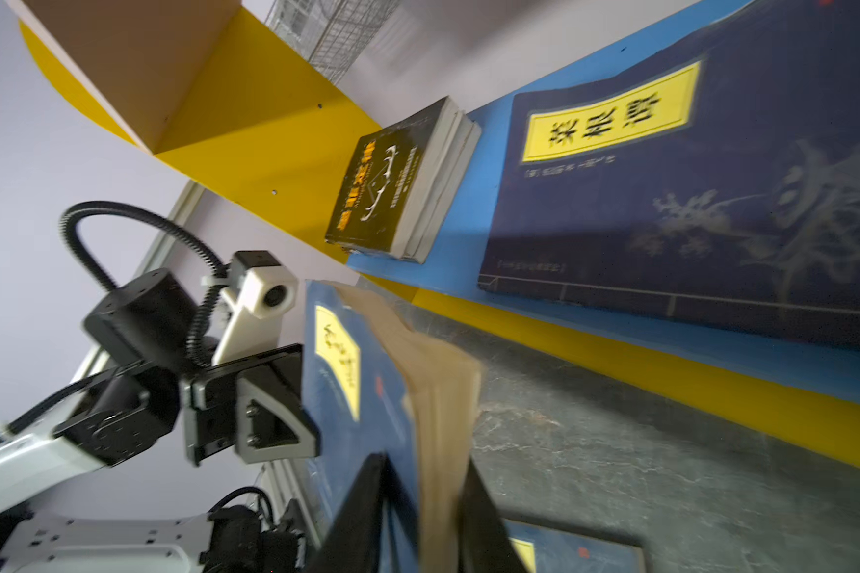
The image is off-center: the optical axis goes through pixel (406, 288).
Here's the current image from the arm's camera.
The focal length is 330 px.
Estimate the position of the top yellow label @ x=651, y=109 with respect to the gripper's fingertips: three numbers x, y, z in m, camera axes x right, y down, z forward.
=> (0.121, -0.134, 0.074)
